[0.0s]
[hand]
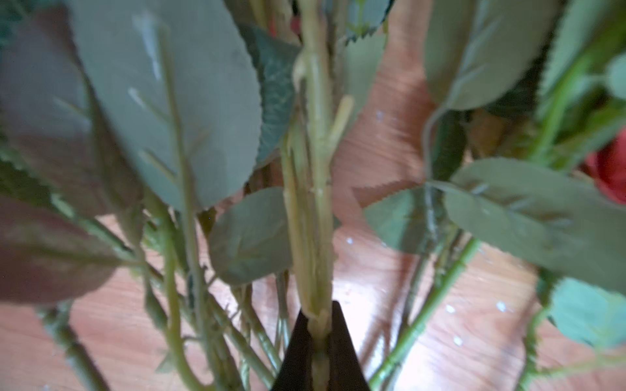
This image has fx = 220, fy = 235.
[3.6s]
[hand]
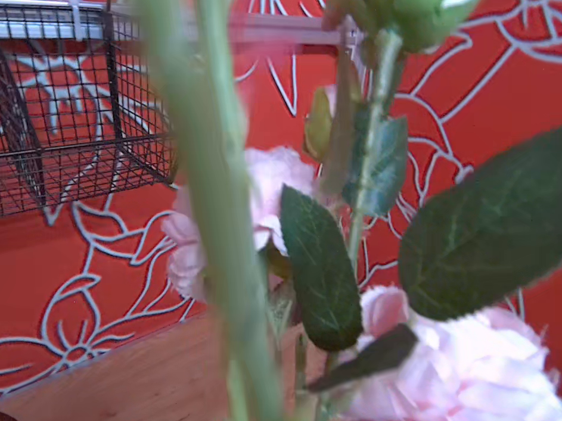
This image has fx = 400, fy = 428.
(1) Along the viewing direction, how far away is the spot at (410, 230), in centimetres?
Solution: approx. 11.0 centimetres
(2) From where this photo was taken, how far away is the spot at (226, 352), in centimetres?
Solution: approx. 7.7 centimetres
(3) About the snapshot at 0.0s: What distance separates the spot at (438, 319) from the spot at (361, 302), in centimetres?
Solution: approx. 4.2 centimetres
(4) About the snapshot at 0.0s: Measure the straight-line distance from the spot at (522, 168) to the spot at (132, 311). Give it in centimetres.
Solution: approx. 18.2 centimetres
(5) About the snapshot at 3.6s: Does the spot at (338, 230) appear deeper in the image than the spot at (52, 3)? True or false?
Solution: false
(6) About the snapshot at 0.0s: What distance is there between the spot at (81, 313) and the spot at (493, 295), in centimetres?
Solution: approx. 22.1 centimetres
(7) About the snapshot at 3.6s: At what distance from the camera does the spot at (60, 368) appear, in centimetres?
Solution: approx. 52.3 centimetres
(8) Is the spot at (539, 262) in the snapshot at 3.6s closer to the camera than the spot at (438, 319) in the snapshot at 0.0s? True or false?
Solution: true
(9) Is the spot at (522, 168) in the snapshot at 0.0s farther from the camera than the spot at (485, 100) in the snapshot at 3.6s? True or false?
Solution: false
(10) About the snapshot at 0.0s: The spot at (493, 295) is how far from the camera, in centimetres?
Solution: approx. 11.6 centimetres
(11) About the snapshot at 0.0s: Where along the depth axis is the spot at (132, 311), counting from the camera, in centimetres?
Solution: approx. 11.8 centimetres
